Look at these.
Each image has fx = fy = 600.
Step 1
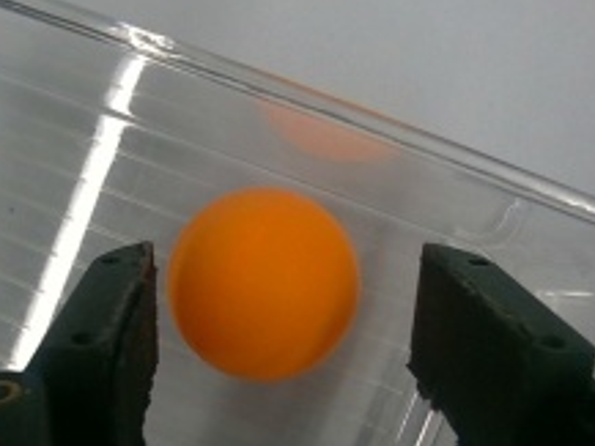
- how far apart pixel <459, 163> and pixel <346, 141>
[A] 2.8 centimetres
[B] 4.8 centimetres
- A
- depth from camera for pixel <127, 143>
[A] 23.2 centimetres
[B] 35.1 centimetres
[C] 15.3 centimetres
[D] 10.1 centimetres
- C
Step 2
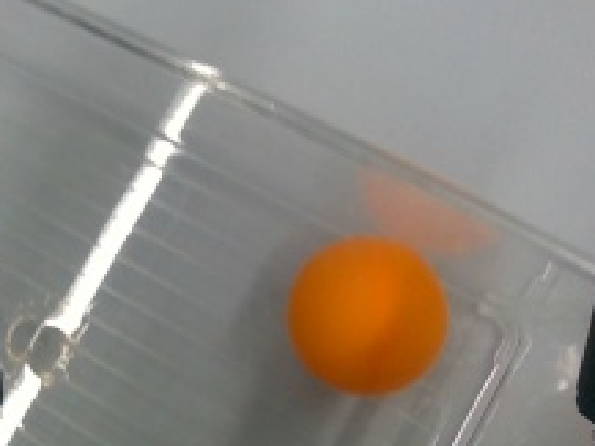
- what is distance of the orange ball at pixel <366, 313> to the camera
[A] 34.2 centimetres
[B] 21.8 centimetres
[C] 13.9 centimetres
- C
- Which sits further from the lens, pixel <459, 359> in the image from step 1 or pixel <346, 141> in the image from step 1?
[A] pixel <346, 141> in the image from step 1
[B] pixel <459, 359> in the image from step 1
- A
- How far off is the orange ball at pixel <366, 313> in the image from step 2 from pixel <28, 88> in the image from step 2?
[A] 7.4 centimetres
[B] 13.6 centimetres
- B
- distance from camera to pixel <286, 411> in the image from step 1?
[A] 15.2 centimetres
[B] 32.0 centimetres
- A
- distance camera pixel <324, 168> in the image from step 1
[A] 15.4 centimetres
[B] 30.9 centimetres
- A
